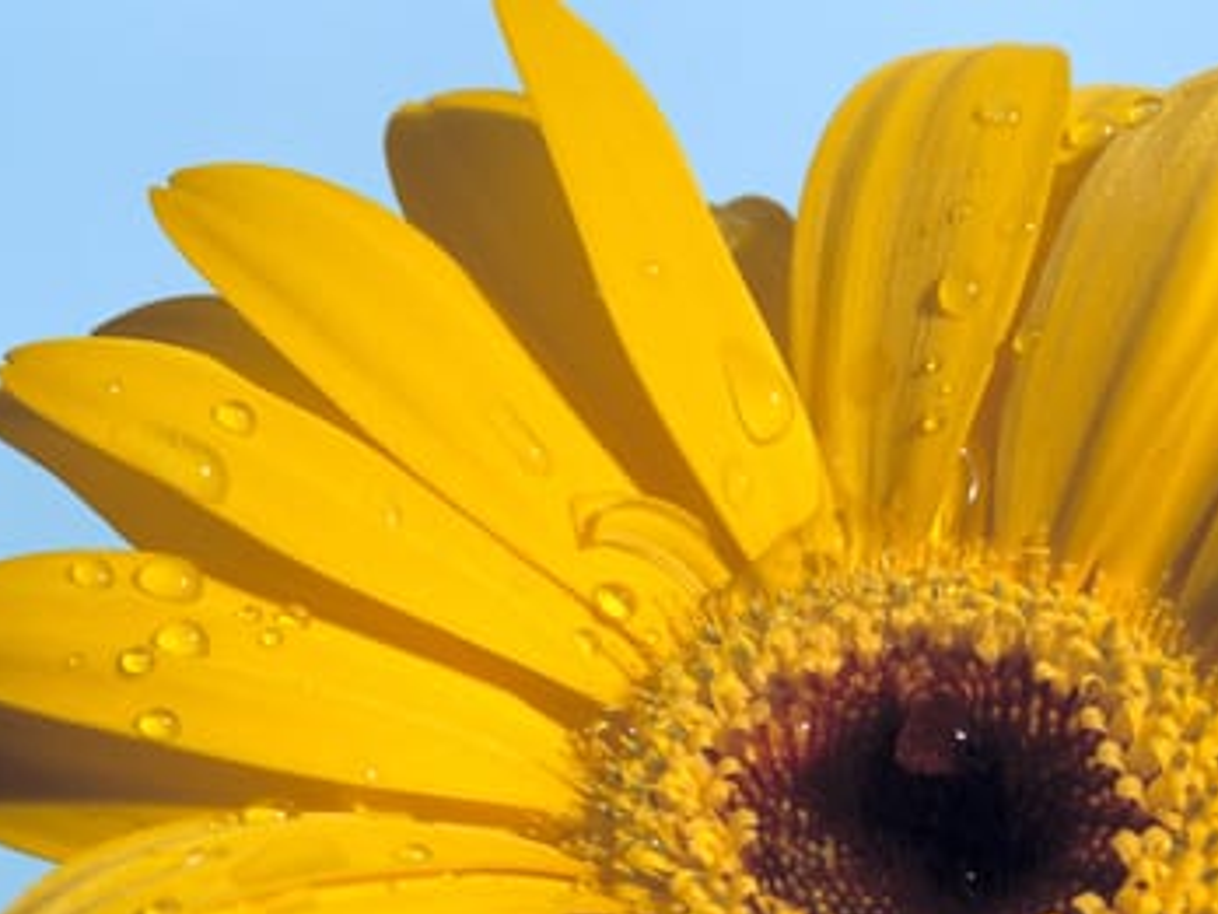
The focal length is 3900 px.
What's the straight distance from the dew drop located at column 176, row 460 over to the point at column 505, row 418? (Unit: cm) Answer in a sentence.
They're about 2 centimetres apart.
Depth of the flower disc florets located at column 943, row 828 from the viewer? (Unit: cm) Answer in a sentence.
The camera is 18 centimetres from the flower disc florets located at column 943, row 828.
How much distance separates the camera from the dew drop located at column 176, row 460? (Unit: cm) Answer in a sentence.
That's 17 centimetres.
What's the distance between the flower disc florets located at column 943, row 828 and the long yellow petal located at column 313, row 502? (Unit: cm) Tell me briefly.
Just about 3 centimetres.
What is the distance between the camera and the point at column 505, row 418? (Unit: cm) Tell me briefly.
Roughly 19 centimetres.
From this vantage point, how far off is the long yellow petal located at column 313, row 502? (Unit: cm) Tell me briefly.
Around 18 centimetres.
